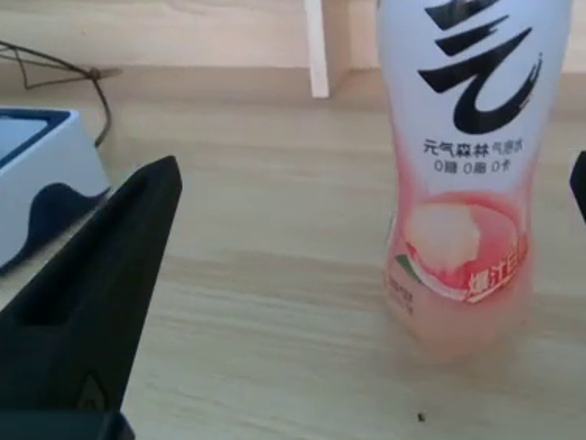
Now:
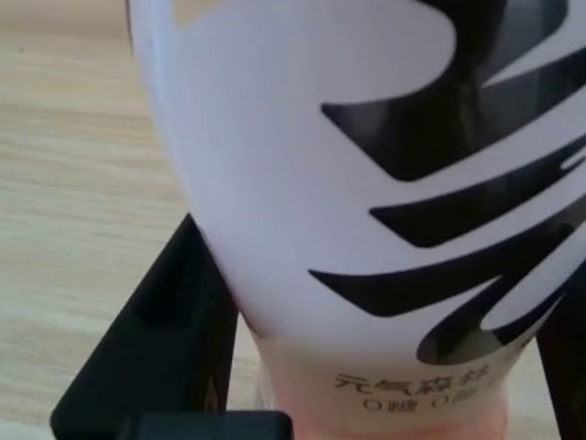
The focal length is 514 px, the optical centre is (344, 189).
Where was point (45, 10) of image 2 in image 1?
[214, 89]
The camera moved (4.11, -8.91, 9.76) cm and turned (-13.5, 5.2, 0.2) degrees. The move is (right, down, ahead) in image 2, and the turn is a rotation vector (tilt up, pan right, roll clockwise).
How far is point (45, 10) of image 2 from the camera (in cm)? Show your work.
In image 1: (214, 89)
Lens distortion: small
Corrected for the turn = (214, 89) rotated by (13.5, -5.2, -0.2) degrees = (149, -50)
Disparity in x = 149 - 45 = 104 px
Pixels from centre = 149 - 344 = -195 px
Depth = (focal length * move right - pixels from centre * move ahead) / disparity = (514 * 4.11 - (-195) * 9.76) / 104 = (2112.54 - (-1903.2)) / 104 = 4015.74 / 104 = 38.6 cm
